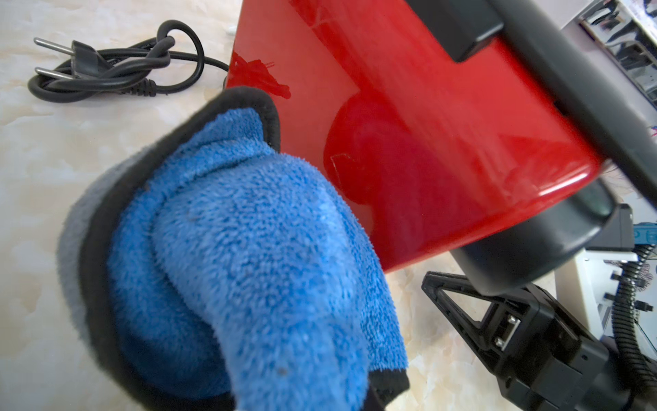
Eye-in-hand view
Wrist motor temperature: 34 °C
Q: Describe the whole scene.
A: A fluffy blue cloth with a dark border is held up close to the camera, beside a shiny red appliance with black parts. A coiled black power cord lies on a pale, marbled surface, and a black robotic gripper is at the lower right.
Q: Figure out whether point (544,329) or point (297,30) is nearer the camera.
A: Point (297,30).
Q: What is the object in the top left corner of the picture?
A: It is a coiled black power cord with a two-pin plug.
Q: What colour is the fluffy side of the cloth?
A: Bright blue.
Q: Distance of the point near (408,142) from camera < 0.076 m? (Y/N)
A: N.
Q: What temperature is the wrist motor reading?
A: 34 °C.
